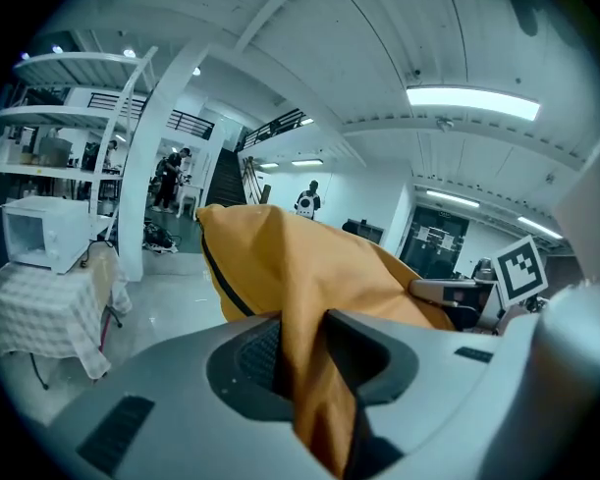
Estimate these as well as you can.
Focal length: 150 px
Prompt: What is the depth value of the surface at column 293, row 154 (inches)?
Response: 169.3

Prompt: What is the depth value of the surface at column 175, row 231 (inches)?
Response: 75.9

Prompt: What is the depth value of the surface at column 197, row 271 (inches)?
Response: 63.9

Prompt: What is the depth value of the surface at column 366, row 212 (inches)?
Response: 119.6

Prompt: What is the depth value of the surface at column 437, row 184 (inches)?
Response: 98.9

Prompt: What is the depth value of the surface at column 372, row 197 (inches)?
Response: 117.2

